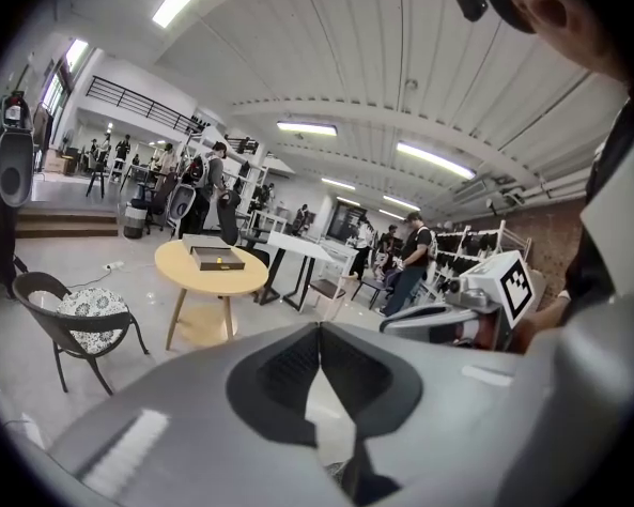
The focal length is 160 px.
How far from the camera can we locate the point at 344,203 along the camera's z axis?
17.362 feet

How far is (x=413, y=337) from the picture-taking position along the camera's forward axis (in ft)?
0.481

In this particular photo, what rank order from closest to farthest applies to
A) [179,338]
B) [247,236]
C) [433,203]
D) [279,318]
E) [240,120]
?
[179,338]
[247,236]
[279,318]
[240,120]
[433,203]

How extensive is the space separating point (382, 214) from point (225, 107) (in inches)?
214.43

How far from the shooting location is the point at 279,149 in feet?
13.871

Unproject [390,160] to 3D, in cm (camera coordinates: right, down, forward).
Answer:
(163.7, -202.1, 305.5)

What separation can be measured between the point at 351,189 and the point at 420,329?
555.0 centimetres

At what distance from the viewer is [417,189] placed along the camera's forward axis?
3865mm

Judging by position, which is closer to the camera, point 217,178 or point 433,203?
point 217,178

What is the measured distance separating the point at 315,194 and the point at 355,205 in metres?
1.393

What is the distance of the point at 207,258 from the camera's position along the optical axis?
0.731 meters

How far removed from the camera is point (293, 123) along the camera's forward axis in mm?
2272

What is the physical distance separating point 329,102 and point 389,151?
1527mm

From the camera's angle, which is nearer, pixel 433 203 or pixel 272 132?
pixel 272 132

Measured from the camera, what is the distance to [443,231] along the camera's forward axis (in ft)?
11.703

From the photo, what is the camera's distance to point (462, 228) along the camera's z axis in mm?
2830

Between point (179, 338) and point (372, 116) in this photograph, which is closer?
point (179, 338)

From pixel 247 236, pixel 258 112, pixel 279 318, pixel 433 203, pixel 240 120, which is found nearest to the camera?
pixel 247 236

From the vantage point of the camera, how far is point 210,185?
71.10 inches

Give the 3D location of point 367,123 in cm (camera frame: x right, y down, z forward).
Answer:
(83.7, -211.7, 211.9)

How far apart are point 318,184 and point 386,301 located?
4.054 metres

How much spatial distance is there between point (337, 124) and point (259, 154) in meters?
2.523

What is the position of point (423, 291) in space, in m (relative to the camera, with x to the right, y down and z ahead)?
(2.207, 0.805, 2.967)
